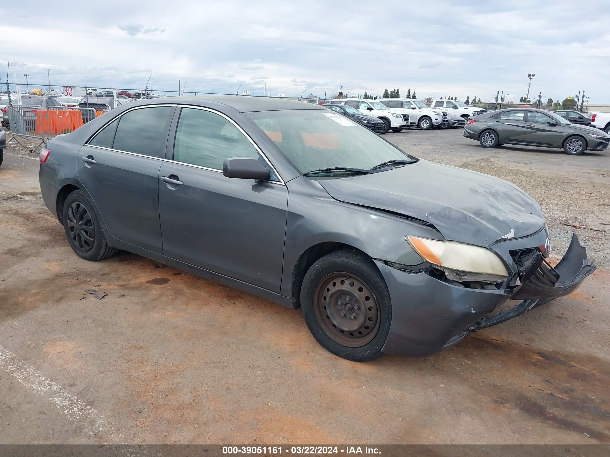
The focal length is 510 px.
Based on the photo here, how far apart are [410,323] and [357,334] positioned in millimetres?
427

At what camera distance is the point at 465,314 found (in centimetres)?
291

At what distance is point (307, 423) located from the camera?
2.74m

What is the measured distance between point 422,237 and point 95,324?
2.51 meters

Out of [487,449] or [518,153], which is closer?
[487,449]

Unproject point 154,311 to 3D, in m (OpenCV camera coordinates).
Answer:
(-1.20, 0.67, 4.04)

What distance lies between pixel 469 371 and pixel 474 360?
17cm

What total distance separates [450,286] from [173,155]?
245 cm

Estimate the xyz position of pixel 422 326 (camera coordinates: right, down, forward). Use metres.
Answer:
(0.69, 0.58, 2.97)

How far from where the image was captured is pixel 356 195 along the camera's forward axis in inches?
129

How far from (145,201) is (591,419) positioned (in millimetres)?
3498

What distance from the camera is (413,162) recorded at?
4465 mm

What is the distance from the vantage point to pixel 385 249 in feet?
9.87

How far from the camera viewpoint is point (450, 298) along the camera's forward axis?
289 cm

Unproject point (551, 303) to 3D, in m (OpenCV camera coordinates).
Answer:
(2.14, 0.66, 4.40)

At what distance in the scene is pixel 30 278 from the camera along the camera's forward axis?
464 cm

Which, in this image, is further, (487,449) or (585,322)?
(585,322)

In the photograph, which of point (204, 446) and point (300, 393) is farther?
point (300, 393)

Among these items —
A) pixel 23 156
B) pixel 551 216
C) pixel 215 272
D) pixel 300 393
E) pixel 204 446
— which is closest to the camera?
pixel 204 446

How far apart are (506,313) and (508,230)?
1.76 feet

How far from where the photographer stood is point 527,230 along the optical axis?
11.1 ft

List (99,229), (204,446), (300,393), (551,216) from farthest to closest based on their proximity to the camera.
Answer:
(551,216), (99,229), (300,393), (204,446)

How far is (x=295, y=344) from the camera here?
141 inches
